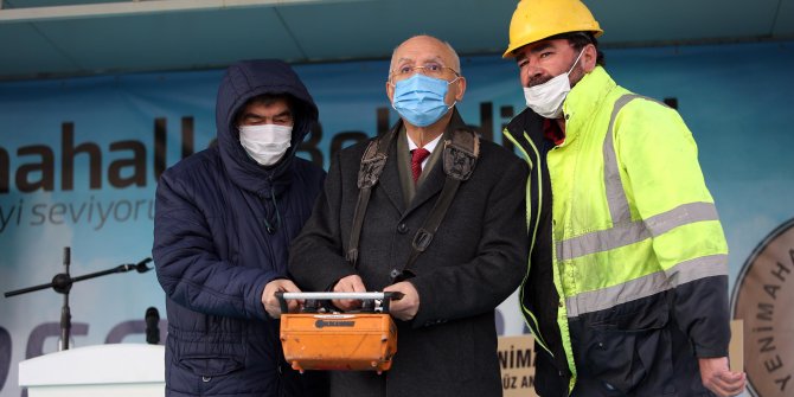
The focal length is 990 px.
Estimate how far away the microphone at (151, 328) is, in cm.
531.6
